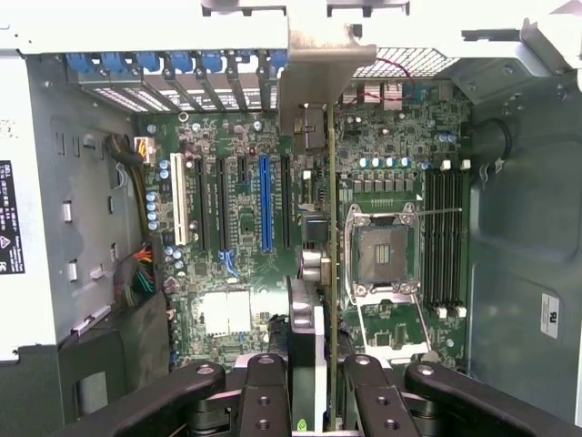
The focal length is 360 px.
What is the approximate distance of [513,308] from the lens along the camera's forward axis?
301mm

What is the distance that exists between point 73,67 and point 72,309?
15.3 cm

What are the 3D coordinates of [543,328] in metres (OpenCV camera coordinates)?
(0.189, 0.079, 0.265)

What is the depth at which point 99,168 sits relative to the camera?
0.272 meters

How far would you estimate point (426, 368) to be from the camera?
10.2cm

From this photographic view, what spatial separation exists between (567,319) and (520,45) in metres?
0.181

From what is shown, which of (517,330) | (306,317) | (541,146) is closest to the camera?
(306,317)

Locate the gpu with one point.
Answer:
(331, 237)

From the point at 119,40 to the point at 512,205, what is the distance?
12.27 inches

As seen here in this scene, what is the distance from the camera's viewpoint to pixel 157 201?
344 millimetres

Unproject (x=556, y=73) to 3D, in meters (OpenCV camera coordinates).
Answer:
(0.163, -0.091, 0.217)

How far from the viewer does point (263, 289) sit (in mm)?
360

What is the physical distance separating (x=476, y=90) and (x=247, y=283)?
0.266 m

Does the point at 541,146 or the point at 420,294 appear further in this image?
the point at 420,294

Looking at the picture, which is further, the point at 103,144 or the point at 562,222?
the point at 103,144

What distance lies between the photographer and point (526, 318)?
285 millimetres

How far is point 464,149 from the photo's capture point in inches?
14.01

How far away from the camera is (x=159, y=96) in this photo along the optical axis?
276 millimetres

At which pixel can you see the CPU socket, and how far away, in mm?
(382, 255), 362 mm
